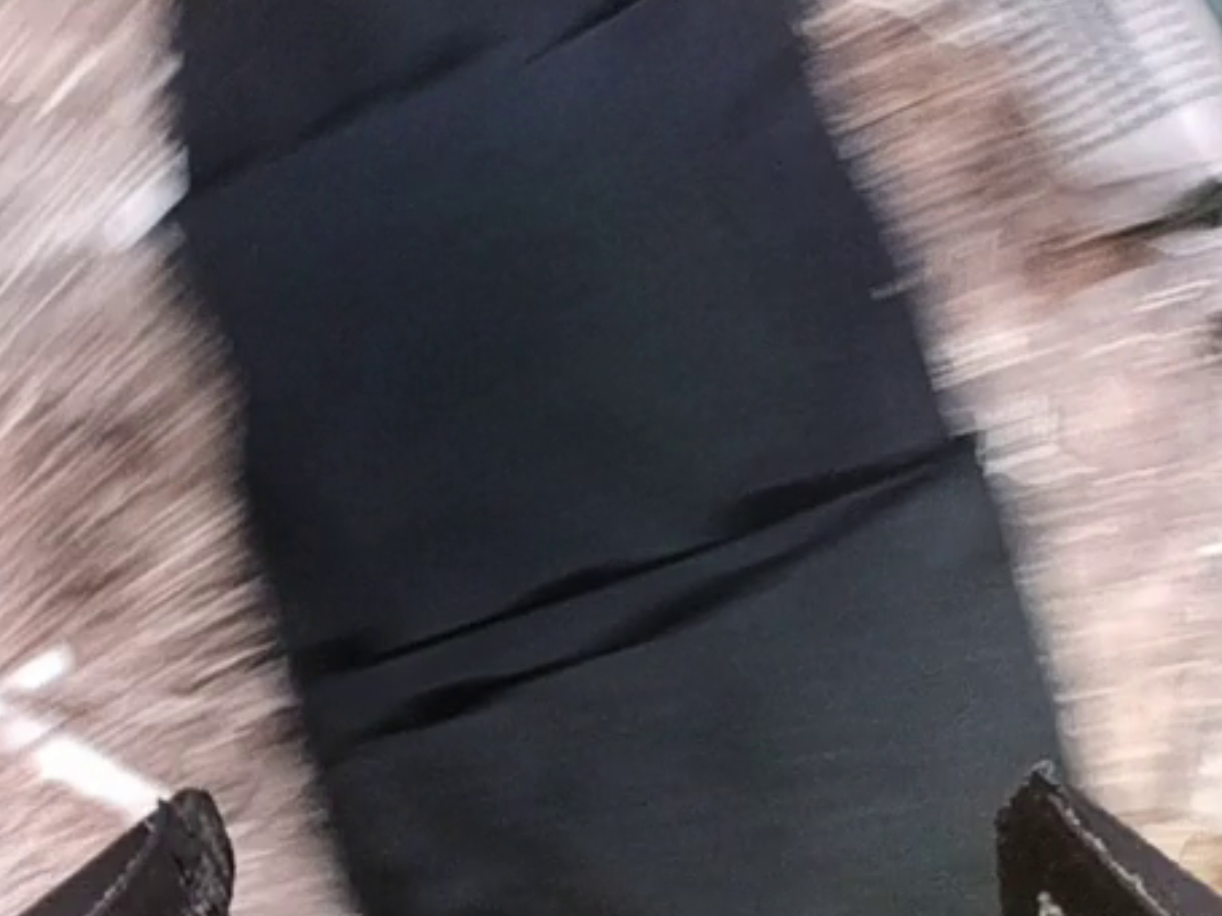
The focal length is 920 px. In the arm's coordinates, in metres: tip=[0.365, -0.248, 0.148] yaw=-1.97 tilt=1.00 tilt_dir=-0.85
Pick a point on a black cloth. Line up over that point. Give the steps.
Black cloth: at (653, 621)
Where the gripper would land: (309, 794)
Offset right in the image: about 0.090 m
Offset up in the image: about 0.048 m
Image right, in the arm's axes = (cos(yaw), sin(yaw)) = (cos(-1.97), sin(-1.97)) = (-0.389, -0.921)
Image up, in the arm's axes = (-sin(yaw), cos(yaw)) = (0.921, -0.389)
Move = offset right * image right + offset up * image up = 0.090 * (-0.389, -0.921) + 0.048 * (0.921, -0.389) = (0.009, -0.102) m
New position = tip + move = (0.365, -0.248) + (0.009, -0.102) = (0.374, -0.350) m
Distance to move = sqrt(0.009^2 + (-0.102)^2) = 0.102 m
Lined up before moving (within 0.02 m)? 0.102 >= 0.02, so no
